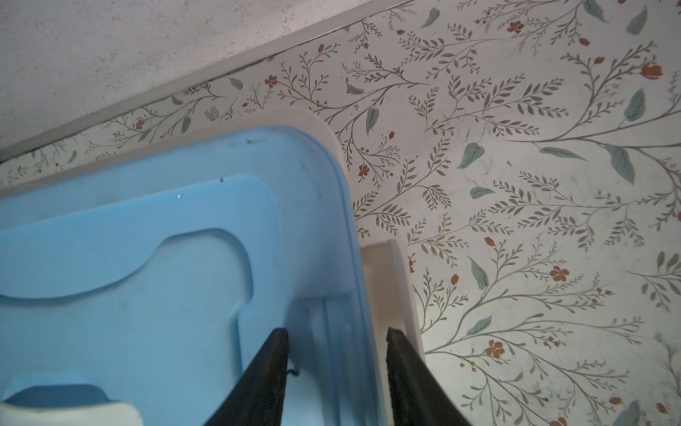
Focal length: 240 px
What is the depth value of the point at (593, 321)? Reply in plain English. The point at (593, 321) sits about 21.6 cm away.
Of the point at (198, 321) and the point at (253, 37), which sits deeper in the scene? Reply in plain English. Looks like the point at (253, 37).
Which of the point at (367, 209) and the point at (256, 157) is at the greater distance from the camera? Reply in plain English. It's the point at (367, 209).
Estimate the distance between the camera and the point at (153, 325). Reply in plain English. 11.4 cm from the camera.
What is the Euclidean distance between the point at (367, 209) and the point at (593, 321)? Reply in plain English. Just about 22.8 cm.
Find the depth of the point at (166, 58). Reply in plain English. It's 37.2 cm away.
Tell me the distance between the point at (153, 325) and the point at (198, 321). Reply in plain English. Somewhere around 2.4 cm.
